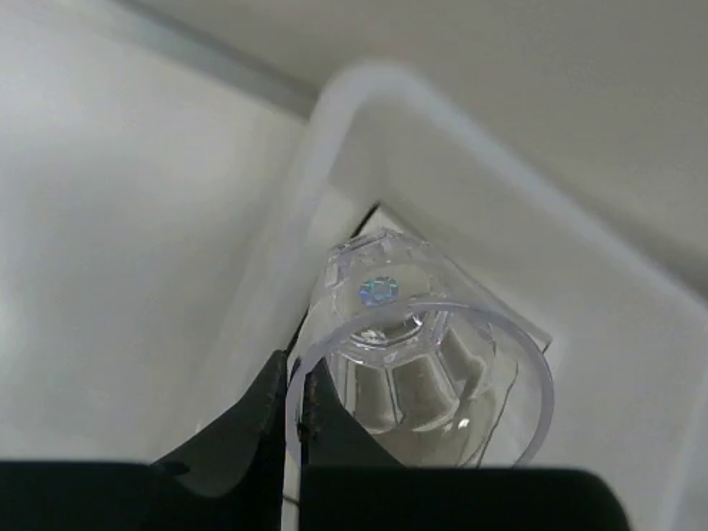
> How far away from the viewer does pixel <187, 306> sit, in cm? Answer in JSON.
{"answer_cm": 35.9}
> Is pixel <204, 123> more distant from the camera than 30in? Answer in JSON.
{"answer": false}
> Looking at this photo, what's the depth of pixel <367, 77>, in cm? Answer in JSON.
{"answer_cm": 28.3}
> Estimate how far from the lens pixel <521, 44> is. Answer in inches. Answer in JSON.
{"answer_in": 16.6}
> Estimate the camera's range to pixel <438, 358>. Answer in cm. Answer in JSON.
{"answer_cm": 14.2}
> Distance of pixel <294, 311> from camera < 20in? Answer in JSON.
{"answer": true}
